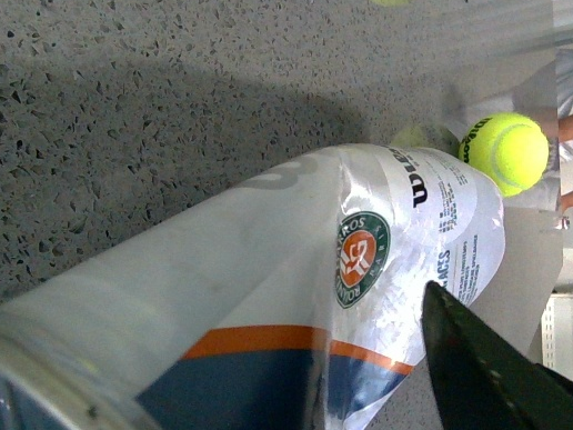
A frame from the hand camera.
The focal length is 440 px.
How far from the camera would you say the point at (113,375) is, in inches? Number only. 2.6
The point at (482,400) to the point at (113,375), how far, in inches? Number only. 2.4
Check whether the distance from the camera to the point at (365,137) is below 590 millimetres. Yes.
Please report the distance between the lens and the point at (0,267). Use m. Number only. 0.100
